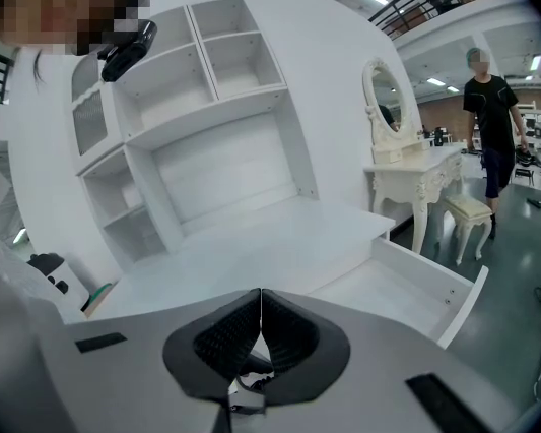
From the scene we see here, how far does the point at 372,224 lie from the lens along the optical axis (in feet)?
1.270

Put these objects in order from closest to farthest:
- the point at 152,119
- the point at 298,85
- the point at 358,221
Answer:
the point at 358,221, the point at 152,119, the point at 298,85

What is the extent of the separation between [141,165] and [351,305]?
884 mm

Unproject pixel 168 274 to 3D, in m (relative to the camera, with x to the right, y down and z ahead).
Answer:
(-0.336, 0.196, 0.432)

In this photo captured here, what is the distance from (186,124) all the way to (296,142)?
504mm

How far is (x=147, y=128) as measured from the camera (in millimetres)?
427

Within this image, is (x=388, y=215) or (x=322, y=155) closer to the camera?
(x=322, y=155)

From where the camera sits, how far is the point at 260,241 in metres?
0.503

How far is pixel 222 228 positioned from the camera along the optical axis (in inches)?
28.35

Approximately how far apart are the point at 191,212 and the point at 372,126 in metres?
1.408

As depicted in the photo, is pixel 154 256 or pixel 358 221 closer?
pixel 358 221

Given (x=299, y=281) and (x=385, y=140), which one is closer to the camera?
(x=299, y=281)

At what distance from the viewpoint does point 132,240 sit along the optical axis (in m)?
0.635

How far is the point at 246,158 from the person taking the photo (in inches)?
31.37

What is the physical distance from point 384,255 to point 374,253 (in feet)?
0.129

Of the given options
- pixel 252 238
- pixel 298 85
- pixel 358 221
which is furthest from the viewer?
pixel 298 85

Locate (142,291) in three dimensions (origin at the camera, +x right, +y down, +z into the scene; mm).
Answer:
(-403, 238, 366)

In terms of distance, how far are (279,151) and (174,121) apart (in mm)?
558

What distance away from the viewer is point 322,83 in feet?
2.595

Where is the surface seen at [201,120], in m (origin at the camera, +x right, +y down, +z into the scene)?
(-0.298, -0.422, 0.569)

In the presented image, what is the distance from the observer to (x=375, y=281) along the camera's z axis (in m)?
0.355

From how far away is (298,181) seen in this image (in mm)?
829

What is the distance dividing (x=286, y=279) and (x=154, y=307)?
1.120 feet
